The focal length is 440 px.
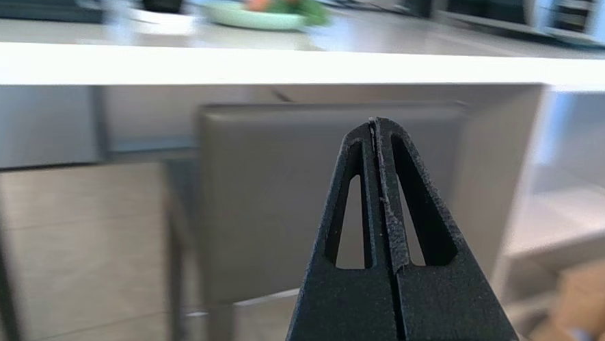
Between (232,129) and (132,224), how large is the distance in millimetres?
1406

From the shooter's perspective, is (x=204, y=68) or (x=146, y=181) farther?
(x=146, y=181)

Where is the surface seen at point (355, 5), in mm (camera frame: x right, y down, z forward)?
(255, -791, 2060)

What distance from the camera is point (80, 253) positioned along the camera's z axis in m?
1.587

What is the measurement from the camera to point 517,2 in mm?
1006

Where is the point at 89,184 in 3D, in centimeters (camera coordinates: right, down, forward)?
(-92.9, 5.8, 201.3)

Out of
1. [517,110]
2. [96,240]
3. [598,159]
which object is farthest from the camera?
[96,240]

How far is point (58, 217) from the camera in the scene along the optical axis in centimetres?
176.7

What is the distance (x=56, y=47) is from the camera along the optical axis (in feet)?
1.472

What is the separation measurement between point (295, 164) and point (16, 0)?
0.410 metres

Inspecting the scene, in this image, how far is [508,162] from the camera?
2.791 ft

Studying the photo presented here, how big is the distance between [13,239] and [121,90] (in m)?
0.875

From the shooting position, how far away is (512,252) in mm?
884

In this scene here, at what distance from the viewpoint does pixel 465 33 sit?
1.043 m

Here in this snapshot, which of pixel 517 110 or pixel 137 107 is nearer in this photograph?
pixel 517 110

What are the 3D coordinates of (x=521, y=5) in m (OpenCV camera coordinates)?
(0.524, -0.395, 0.994)

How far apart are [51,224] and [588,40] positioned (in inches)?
72.17

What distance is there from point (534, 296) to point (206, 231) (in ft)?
3.864

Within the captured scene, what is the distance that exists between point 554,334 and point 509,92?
630 mm

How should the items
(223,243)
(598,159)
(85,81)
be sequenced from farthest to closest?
(598,159), (223,243), (85,81)

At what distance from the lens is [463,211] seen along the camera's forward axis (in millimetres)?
983

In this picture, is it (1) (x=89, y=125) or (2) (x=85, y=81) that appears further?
(1) (x=89, y=125)

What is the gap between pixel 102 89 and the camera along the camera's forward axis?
2155 mm
